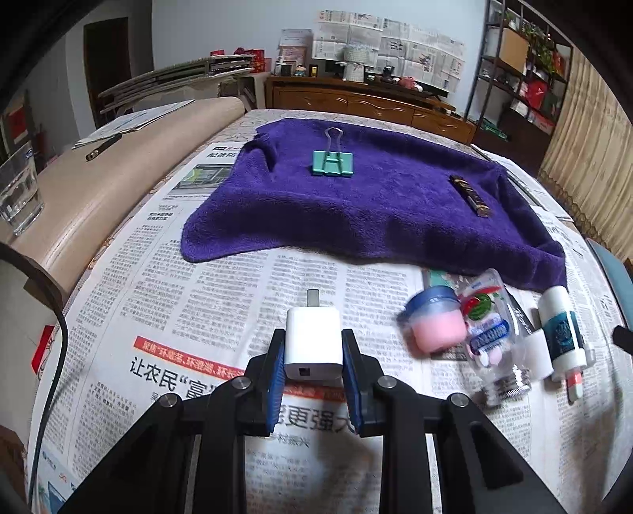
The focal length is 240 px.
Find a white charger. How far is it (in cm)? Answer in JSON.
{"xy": [314, 343], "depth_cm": 9.9}
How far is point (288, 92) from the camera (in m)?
1.566
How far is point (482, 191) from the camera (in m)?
0.267
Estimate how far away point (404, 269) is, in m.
0.167
